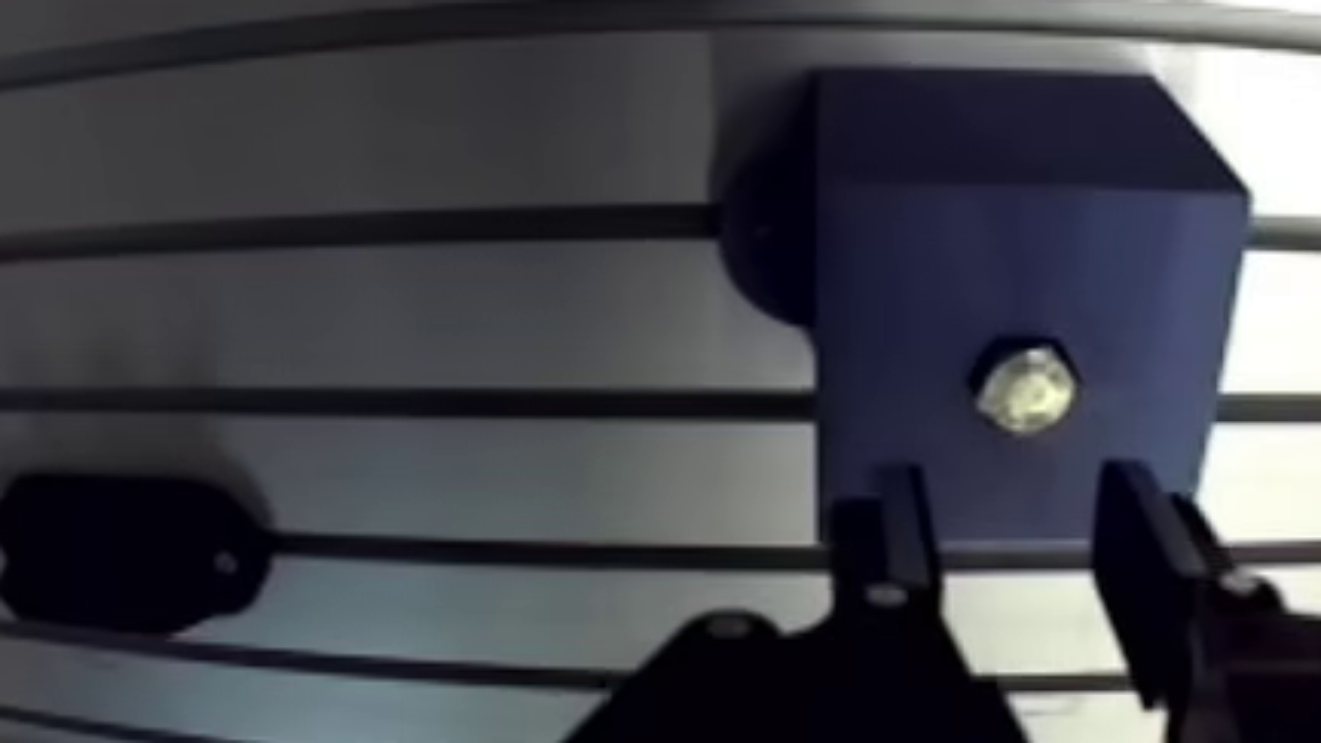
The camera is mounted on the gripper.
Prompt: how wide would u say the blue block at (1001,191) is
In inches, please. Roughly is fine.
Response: 3

